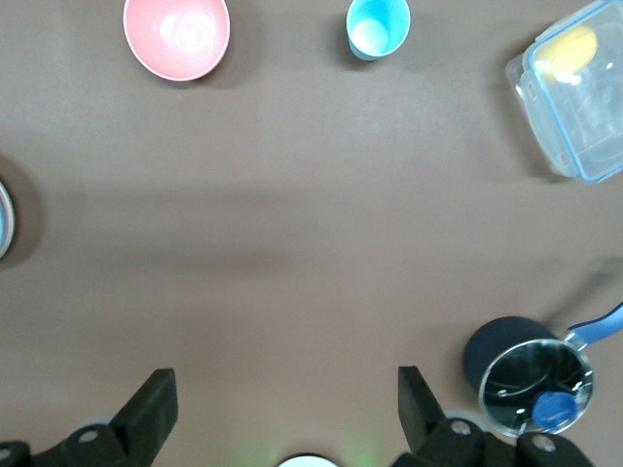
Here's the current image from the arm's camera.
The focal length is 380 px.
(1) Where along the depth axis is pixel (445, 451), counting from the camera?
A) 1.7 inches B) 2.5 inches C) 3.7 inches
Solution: C
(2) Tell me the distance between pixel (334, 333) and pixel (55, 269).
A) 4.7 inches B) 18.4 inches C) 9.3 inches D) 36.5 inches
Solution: B
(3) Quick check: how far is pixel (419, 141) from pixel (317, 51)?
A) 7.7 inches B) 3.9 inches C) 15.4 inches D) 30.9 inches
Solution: A
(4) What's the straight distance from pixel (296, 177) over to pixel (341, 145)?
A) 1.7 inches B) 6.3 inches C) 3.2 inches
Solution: C
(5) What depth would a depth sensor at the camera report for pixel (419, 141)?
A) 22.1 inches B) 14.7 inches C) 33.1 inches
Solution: A
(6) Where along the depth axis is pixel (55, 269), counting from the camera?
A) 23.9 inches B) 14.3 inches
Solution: A
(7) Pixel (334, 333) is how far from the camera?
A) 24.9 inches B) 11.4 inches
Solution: A
